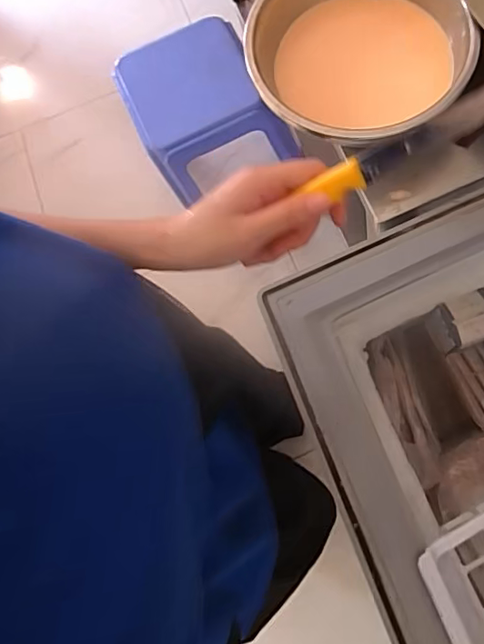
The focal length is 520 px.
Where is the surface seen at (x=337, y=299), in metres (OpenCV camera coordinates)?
(0.110, -0.030, 0.589)

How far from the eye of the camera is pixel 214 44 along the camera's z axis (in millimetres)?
1050

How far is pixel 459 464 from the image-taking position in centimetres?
82.0

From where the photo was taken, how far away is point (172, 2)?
1761 millimetres

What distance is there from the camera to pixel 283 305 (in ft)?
1.966

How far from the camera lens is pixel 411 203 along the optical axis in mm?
572

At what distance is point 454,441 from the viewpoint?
0.896 m

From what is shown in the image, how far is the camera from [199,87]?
3.514 ft

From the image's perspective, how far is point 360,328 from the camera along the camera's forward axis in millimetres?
674

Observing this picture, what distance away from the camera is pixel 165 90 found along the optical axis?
109.4cm

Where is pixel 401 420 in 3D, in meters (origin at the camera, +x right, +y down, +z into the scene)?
(0.237, 0.137, 0.768)

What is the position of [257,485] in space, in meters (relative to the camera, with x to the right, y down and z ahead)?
(0.022, 0.151, 0.552)

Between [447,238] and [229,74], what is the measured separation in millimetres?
691

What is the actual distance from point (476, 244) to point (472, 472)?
41.4 cm
